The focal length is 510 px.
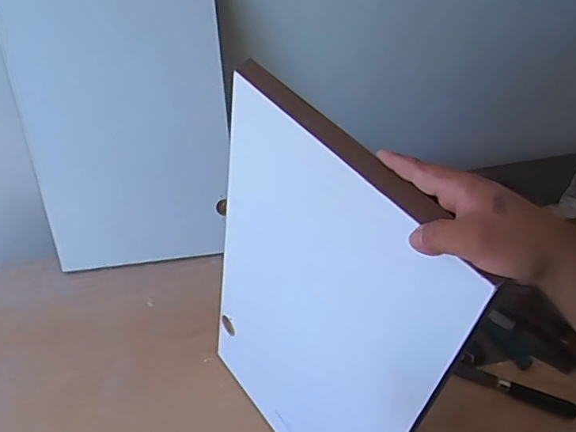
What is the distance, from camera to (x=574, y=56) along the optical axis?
0.99 metres

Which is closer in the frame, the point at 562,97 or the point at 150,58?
the point at 150,58

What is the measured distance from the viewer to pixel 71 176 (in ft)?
3.17

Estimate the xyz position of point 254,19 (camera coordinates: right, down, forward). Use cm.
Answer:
(-5.6, -32.9, 85.8)

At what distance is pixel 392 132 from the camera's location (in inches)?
49.81

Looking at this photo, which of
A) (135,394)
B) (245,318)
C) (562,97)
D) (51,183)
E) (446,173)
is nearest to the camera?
(446,173)

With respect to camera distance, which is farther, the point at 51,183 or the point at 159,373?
the point at 51,183

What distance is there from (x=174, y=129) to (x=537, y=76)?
754 millimetres

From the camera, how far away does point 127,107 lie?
37.12 inches

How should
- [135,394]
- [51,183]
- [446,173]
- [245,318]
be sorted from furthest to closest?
[51,183] > [135,394] > [245,318] > [446,173]

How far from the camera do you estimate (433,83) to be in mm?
1038

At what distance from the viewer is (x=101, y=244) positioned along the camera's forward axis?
1.01 meters

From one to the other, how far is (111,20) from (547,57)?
81.1 cm

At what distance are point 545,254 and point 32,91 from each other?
0.87 metres

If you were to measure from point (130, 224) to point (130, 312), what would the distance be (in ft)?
0.58

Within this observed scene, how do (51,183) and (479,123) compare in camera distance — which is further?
(479,123)

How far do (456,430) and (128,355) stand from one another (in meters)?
0.56

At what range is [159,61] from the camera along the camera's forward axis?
90.6 centimetres

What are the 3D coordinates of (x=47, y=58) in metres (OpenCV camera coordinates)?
(-0.406, -0.267, 0.891)

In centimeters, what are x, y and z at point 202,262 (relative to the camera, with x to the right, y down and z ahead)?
(-16.7, 9.1, 101.0)

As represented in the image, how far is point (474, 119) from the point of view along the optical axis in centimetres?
120.5

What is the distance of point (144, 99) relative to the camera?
93.6 centimetres

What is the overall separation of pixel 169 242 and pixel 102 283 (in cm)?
14.4
